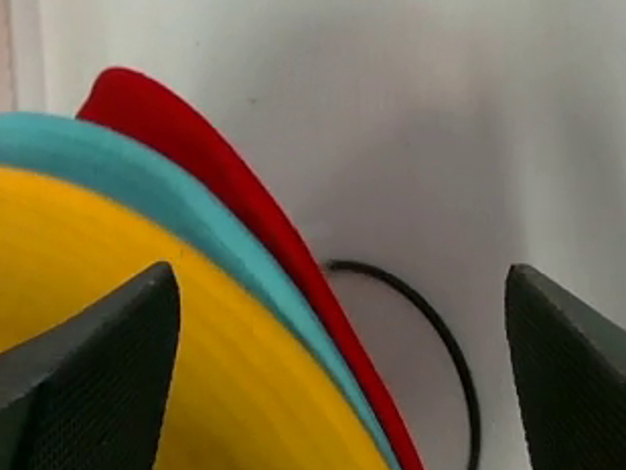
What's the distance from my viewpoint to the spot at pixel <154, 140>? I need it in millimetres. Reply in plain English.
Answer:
The estimated depth of the spot at pixel <154, 140> from the camera is 235 mm.
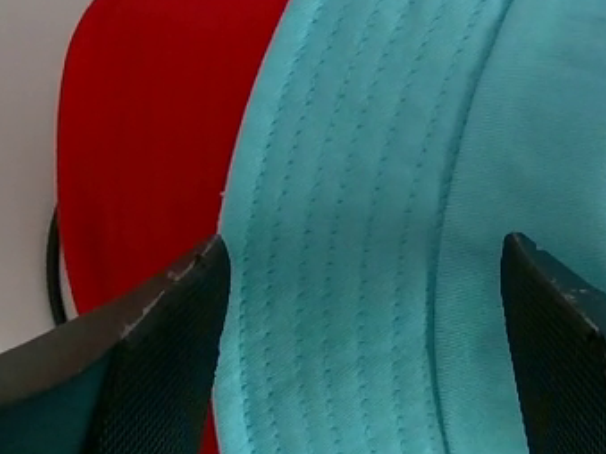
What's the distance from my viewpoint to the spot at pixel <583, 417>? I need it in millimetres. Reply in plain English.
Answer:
The estimated depth of the spot at pixel <583, 417> from the camera is 94 mm.
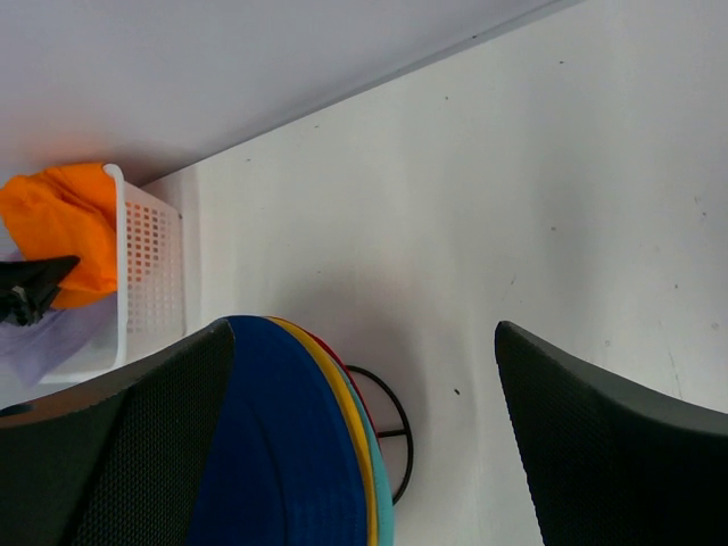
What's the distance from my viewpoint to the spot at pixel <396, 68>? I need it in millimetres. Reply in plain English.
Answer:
The estimated depth of the spot at pixel <396, 68> from the camera is 437 mm.
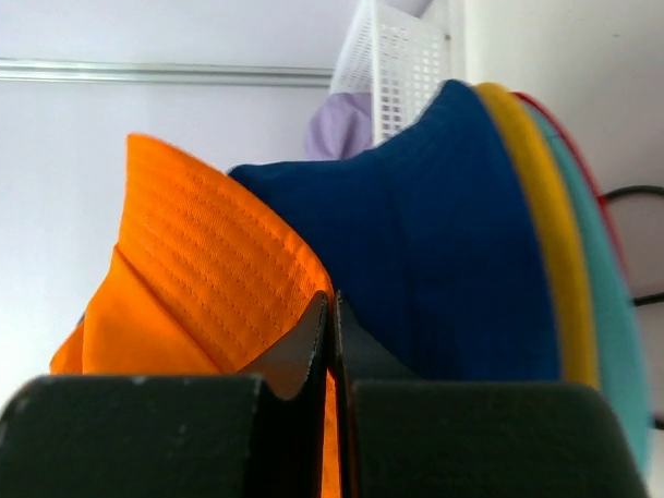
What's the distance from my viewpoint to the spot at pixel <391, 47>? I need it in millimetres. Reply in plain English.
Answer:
The estimated depth of the spot at pixel <391, 47> from the camera is 472 mm.
